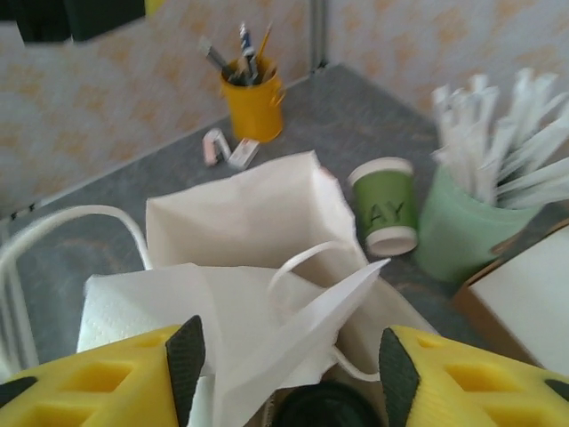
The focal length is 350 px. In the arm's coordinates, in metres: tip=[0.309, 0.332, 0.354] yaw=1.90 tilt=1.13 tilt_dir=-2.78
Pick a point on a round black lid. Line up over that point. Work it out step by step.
Round black lid: pixel (324, 412)
Going straight down, the gripper lands: below the image
Offset right in the image ≈ 0.016 m
Offset up in the image ≈ 0.013 m
Image right, in the arm's axes = (cos(yaw), sin(yaw)) = (cos(1.90), sin(1.90)) = (-0.323, 0.946)
Image up, in the arm's axes = (-sin(yaw), cos(yaw)) = (-0.946, -0.323)
Move = offset right · image right + offset up · image up = 0.016 · (-0.323, 0.946) + 0.013 · (-0.946, -0.323) = (-0.017, 0.011) m
Target = tip + move = (0.309, 0.332) + (-0.017, 0.011) = (0.292, 0.343) m
Length of the move = √((-0.017)² + 0.011²) = 0.02025 m
Lined up already (within 0.02 m)? 0.02025 ≥ 0.02, so no
